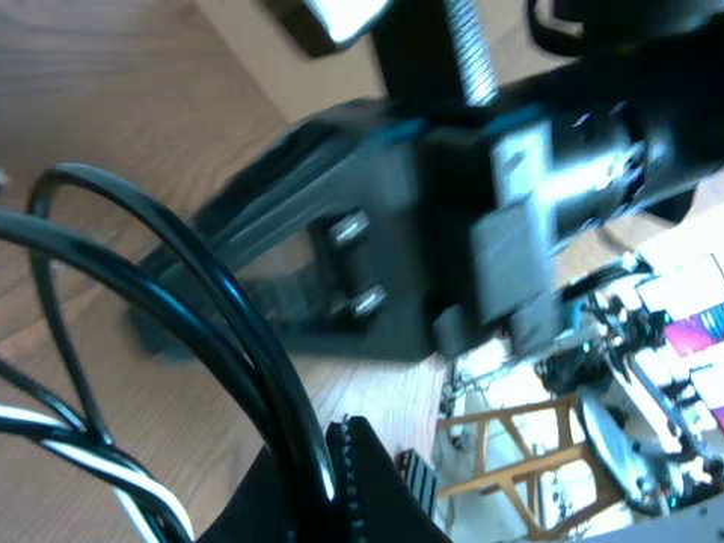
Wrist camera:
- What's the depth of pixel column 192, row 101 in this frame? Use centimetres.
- Roughly 64.6cm from the viewpoint.
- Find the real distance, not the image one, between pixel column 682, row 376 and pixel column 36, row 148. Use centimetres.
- Straight line: 286.1cm.
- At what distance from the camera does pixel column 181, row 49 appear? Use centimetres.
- I'd estimate 68.8cm.
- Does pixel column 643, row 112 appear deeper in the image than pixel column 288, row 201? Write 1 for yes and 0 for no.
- 1
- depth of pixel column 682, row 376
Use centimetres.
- It's roughly 250.4cm from the lens.
